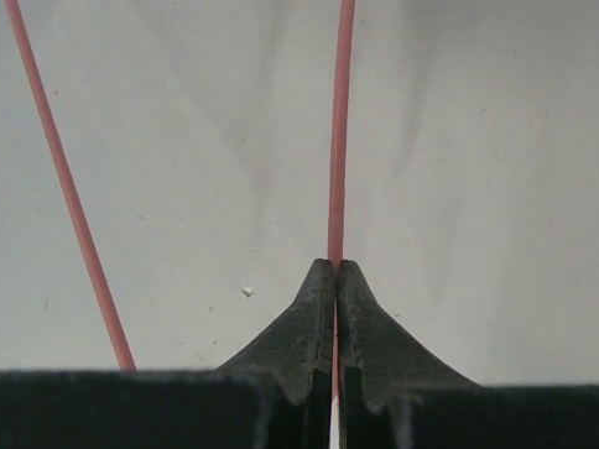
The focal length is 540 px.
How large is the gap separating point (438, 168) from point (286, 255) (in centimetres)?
7.2

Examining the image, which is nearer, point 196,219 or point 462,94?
point 462,94

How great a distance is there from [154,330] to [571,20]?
21.3 centimetres

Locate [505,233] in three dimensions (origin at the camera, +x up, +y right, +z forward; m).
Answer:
(-0.003, 0.081, 0.204)

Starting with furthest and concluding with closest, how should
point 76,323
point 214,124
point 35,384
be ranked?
1. point 76,323
2. point 214,124
3. point 35,384

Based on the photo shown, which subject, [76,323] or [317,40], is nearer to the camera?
[317,40]

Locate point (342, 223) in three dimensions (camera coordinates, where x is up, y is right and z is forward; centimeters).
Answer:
(0.1, 1.8, 21.7)

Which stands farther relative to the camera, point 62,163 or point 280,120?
point 62,163

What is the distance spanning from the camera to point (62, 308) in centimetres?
25.3

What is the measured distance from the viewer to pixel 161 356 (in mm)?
247

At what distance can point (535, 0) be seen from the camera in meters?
0.187

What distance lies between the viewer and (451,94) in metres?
0.200

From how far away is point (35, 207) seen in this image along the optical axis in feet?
0.809

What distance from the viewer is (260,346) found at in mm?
88

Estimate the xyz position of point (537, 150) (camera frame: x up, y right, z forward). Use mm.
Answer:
(28, 91, 196)

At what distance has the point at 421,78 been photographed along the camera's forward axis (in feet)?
0.659

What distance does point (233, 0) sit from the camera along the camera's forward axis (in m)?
0.211

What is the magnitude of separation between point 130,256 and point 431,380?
0.192 metres

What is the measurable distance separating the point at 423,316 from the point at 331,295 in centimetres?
11.6

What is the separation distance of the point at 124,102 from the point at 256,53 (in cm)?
6.1

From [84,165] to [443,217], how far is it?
0.154 metres

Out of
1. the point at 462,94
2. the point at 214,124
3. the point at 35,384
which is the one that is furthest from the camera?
the point at 214,124

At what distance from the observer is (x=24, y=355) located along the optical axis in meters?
0.262
